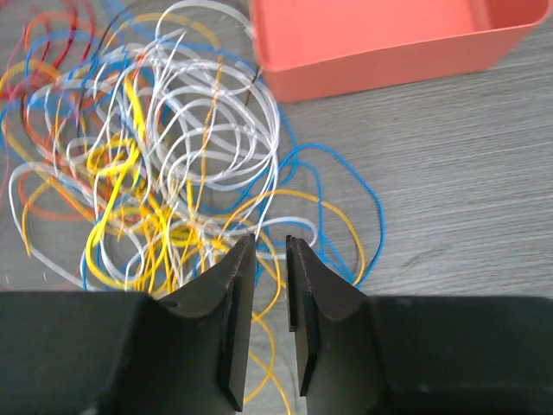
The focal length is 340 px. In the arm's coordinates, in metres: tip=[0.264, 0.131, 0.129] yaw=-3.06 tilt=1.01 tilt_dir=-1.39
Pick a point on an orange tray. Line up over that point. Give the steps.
Orange tray: at (320, 47)
Spot straight below the gripper: (296, 250)
Gap right in the image ≈ 0.019 m
Gap up in the image ≈ 0.164 m
Image right, in the arm's axes = (cos(yaw), sin(yaw)) = (cos(-3.06), sin(-3.06)) = (-0.997, -0.082)
Image up, in the arm's axes = (-sin(yaw), cos(yaw)) = (0.082, -0.997)
Move = gap right × image right + gap up × image up = 0.019 × (-0.997, -0.082) + 0.164 × (0.082, -0.997) = (-0.005, -0.165) m
New position = tip + move = (0.264, 0.131) + (-0.005, -0.165) = (0.259, -0.034) m
Length of the move = √((-0.005)² + (-0.165)²) = 0.165 m
Lined up before moving (within 0.02 m)? 0.165 ≥ 0.02, so no
